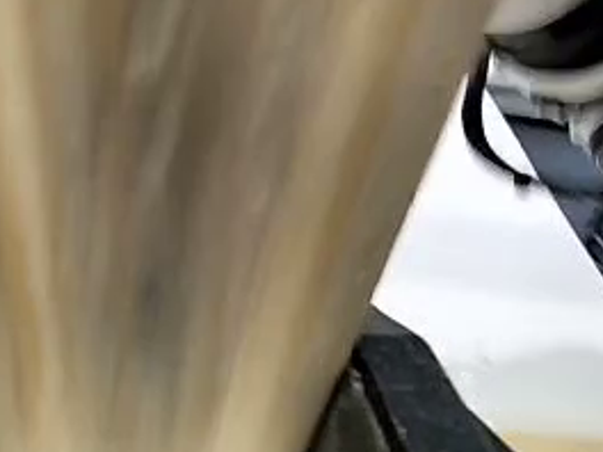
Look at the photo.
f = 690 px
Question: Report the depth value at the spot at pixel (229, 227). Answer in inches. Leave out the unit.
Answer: 2.1

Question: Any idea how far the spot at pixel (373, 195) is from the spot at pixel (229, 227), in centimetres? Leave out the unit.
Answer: 1.1

